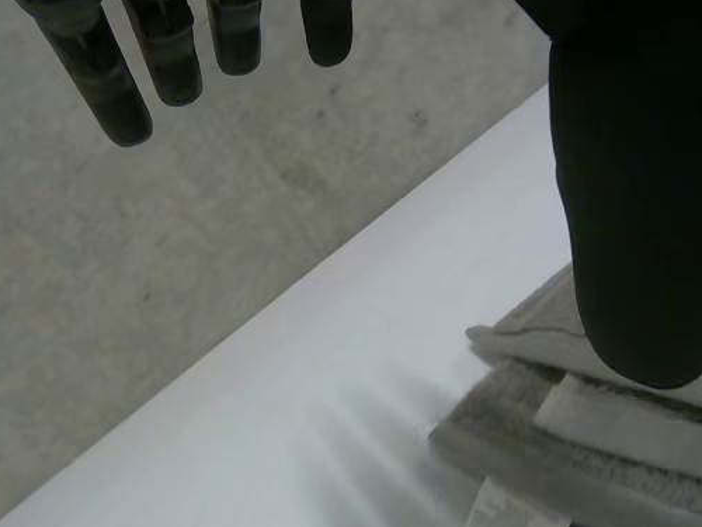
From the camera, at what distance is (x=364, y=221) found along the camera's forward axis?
74.0 cm

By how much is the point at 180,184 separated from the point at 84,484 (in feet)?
1.142

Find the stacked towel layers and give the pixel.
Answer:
(683, 449)

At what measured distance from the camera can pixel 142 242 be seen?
2.127 ft

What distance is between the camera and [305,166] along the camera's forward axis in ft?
2.322

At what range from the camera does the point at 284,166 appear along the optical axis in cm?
69.8

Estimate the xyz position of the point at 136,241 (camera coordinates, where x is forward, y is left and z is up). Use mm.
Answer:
(646, 252, 27)

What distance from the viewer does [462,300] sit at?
421 millimetres

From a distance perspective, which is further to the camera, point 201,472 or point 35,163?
point 35,163

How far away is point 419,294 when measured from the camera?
475 millimetres

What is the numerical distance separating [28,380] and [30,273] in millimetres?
123

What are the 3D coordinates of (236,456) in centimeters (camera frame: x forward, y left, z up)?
(44.5, 9.3, -15.7)

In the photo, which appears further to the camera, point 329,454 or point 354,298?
point 354,298

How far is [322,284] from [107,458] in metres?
0.306

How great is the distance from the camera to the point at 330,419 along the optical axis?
0.401 meters

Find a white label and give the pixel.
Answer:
(514,526)

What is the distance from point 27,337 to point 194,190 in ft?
0.828

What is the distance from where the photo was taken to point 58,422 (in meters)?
0.636

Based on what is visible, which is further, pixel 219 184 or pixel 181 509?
pixel 219 184
